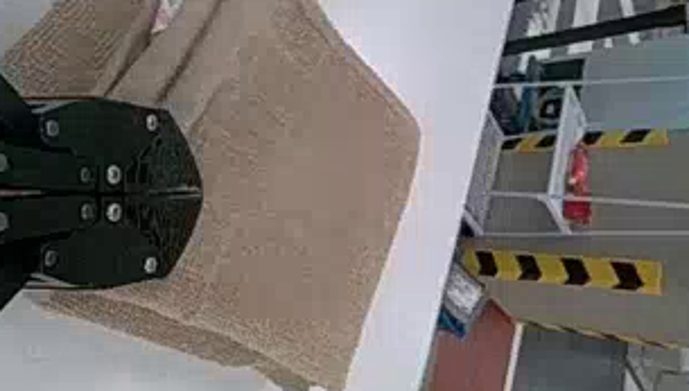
**Compute the norm of the vector from pixel (599, 383) to pixel (588, 89). (Unit: meters) Roughly is fine. Return JSON.**
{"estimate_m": 3.37}

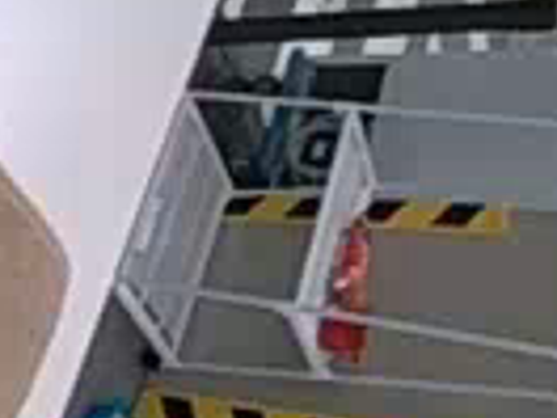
**Compute the norm of the vector from pixel (48, 40) to pixel (449, 348). (Unit: meters) Roughly is fine. Return JSON.**
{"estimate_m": 1.81}

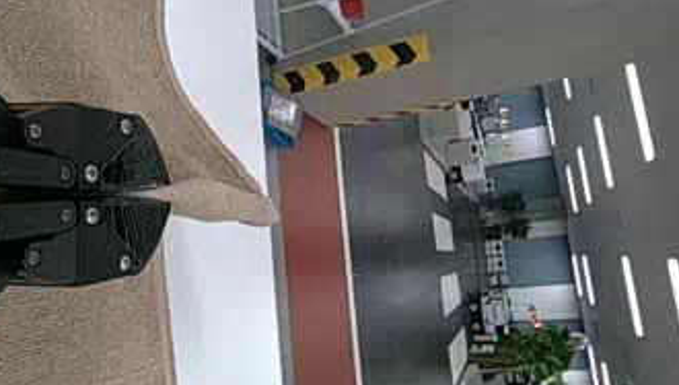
**Compute the norm of the vector from pixel (412, 264) to the towel near (40, 40). (Unit: meters) Roughly is fine. Return JSON.**
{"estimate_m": 4.81}

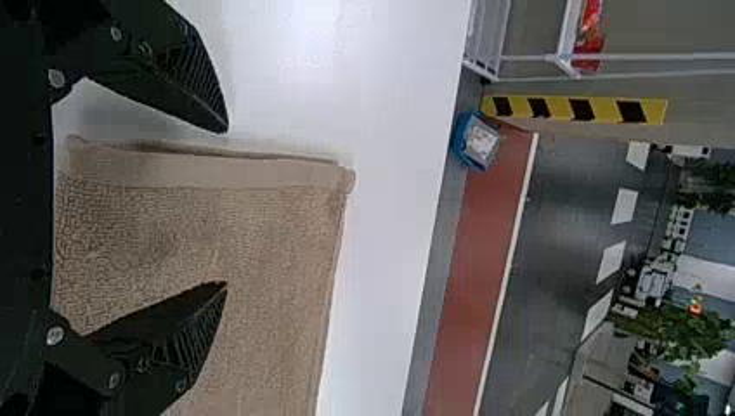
**Compute the norm of the vector from the towel near (267, 226) to pixel (704, 241). (Unit: meters) Roughly is fine. Return JSON.**
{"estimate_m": 14.04}

